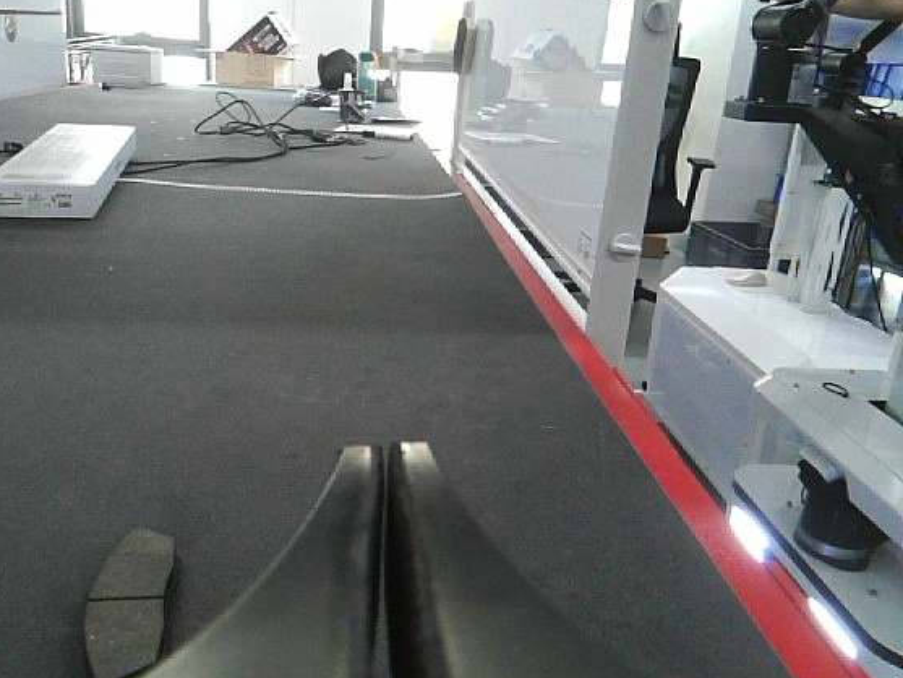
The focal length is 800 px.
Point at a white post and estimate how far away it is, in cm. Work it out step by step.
Location: (629, 151)
Edge pixels: (611, 151), (655, 158)
Span in the image = sqrt((655 - 611)**2 + (158 - 151)**2) = 45 px
Real span ~ 4.3 cm
Distance = focal length * real span / span in the image = 800 * 4.3 / 45 = 76.4 cm
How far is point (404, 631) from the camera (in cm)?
8.4
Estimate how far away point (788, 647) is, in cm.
37.9
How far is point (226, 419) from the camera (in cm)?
56.0
